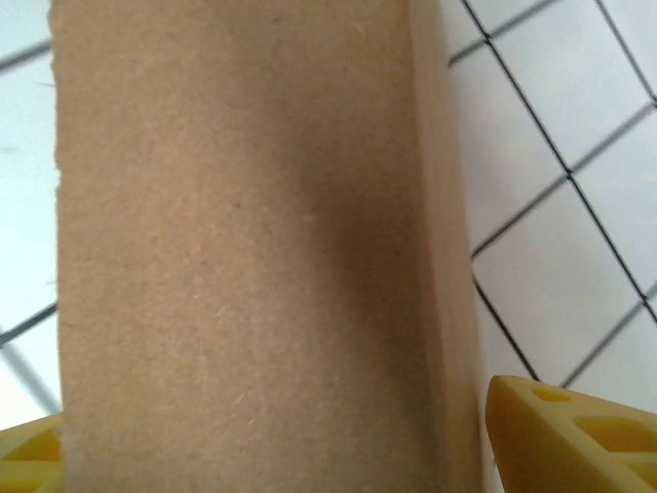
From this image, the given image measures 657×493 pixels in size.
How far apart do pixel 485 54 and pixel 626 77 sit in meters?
0.115

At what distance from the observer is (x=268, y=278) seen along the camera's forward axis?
0.057 metres

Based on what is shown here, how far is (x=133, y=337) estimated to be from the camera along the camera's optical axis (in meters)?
0.056

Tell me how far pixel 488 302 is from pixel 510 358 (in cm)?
3.6

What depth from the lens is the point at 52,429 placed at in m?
0.069

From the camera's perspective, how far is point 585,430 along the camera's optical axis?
6.9 cm

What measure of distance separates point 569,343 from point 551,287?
3.6 centimetres

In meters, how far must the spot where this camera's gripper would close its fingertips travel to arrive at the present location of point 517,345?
0.181

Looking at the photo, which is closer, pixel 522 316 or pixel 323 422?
pixel 323 422

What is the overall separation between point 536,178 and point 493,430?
0.203 metres

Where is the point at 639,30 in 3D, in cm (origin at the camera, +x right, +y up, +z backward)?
(22.1, 15.7, -28.6)

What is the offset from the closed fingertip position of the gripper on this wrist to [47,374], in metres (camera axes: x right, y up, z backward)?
(-0.120, -0.018, -0.076)

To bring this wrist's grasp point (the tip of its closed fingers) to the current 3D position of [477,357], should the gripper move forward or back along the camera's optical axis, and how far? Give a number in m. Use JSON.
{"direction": "forward", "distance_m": 0.134}

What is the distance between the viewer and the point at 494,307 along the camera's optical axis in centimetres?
23.4

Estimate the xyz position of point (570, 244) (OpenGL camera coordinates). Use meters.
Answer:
(0.152, 0.004, -0.253)

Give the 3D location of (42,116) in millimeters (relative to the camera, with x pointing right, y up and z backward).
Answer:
(-126, 59, -177)

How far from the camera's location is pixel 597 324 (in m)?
0.254

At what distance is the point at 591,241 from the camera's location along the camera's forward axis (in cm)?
25.8

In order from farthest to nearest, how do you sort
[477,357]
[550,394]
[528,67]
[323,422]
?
[528,67] > [477,357] > [550,394] > [323,422]

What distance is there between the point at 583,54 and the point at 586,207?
0.104 meters

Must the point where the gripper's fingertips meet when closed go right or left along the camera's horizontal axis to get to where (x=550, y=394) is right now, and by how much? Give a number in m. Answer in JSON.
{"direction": "right", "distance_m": 0.042}

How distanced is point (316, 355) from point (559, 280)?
24.1 centimetres

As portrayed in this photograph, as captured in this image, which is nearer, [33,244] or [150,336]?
[150,336]

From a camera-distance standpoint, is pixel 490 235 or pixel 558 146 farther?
pixel 558 146

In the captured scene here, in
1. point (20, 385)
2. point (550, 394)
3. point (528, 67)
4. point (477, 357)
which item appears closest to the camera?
point (550, 394)

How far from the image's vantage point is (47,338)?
6.71 inches

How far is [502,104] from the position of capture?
248 millimetres
